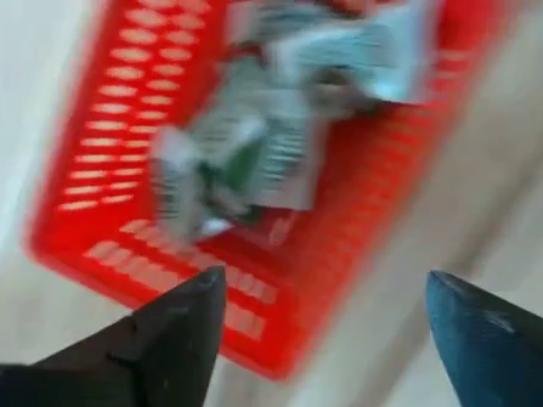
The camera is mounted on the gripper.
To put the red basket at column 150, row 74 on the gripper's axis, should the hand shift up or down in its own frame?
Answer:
Move the gripper up.
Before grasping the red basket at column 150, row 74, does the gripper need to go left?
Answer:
yes
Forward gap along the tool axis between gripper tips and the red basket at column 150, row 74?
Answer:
Close to 7.3 centimetres.
